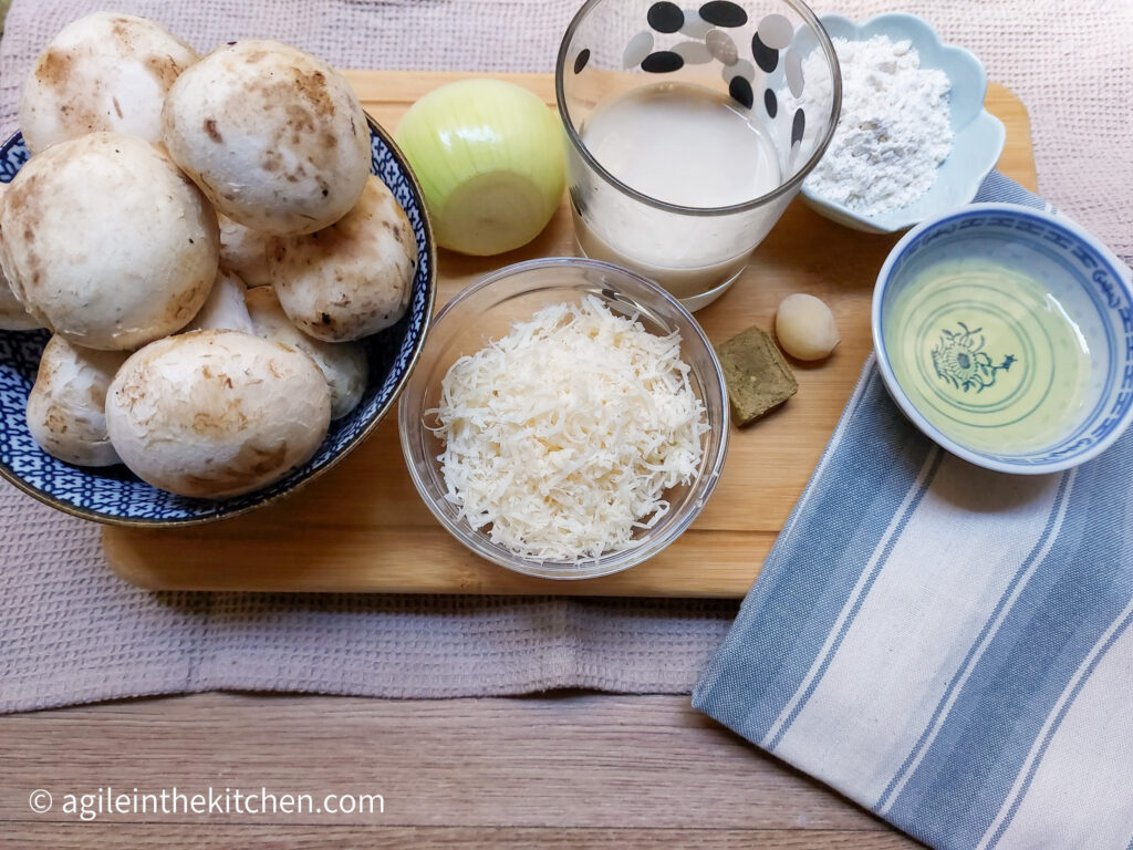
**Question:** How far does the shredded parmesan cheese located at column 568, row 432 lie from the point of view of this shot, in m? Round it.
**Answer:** Somewhere near 0.42 meters.

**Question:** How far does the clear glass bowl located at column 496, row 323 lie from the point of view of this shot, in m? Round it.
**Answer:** Somewhere near 0.47 meters.

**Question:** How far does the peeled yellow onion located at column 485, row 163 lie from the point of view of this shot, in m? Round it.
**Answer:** Somewhere near 0.44 meters.

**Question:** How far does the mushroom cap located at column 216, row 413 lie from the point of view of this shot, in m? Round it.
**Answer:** Somewhere near 0.36 meters.

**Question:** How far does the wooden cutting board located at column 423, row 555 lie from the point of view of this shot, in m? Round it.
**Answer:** Somewhere near 0.44 meters.

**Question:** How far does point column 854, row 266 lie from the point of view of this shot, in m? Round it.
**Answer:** Somewhere near 0.48 meters.

